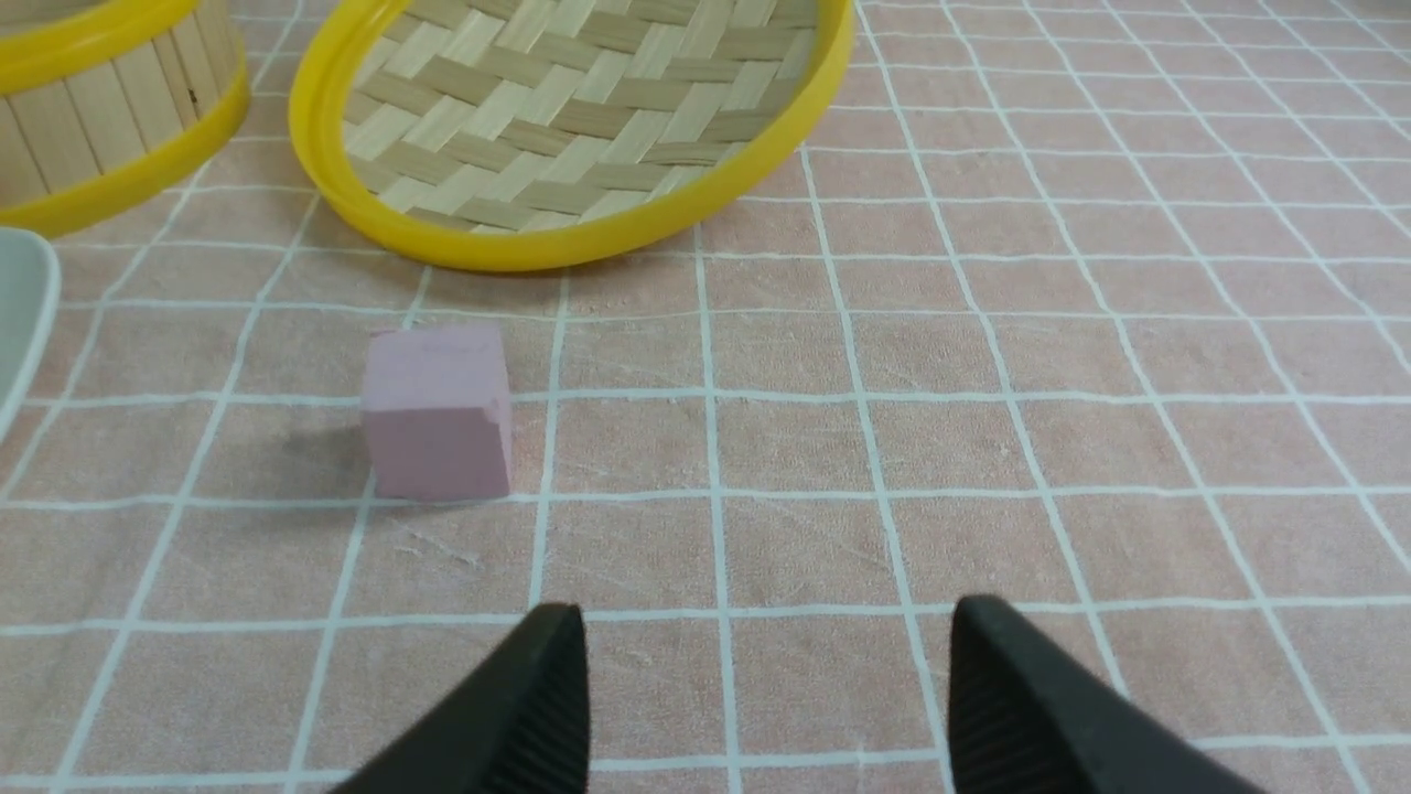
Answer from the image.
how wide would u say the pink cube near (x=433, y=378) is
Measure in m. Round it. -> 0.04 metres
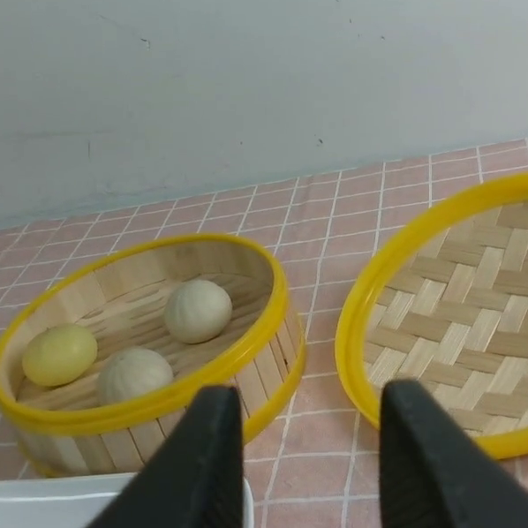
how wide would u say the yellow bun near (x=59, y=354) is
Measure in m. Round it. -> 0.05 metres
